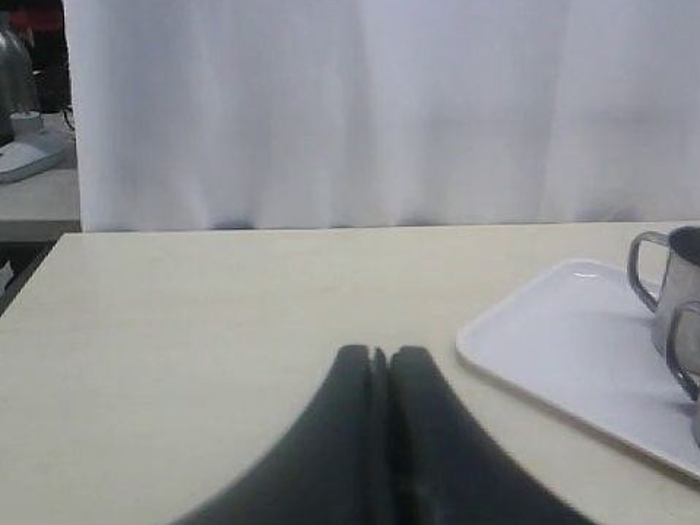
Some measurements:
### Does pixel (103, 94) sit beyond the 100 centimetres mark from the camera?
no

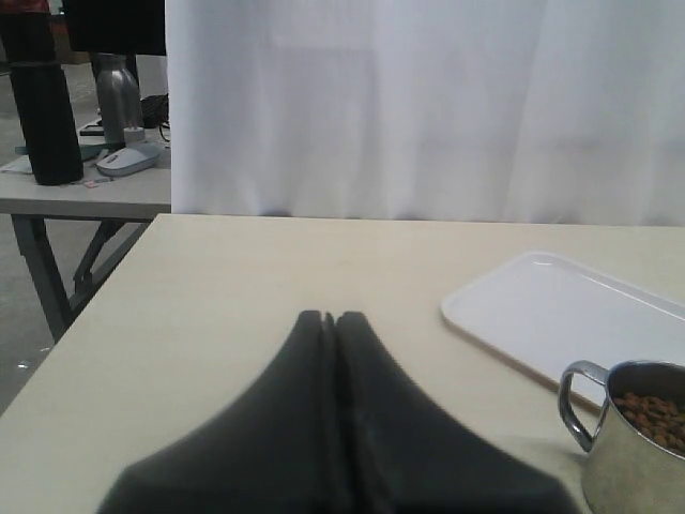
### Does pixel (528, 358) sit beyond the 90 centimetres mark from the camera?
no

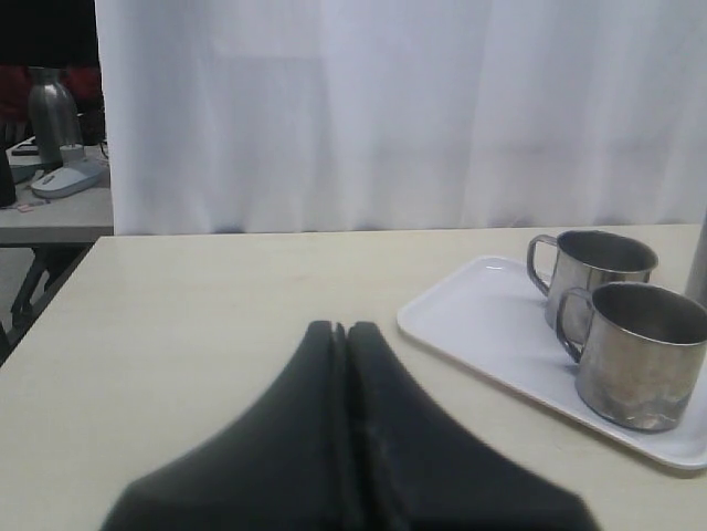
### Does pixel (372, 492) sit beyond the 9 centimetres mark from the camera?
no

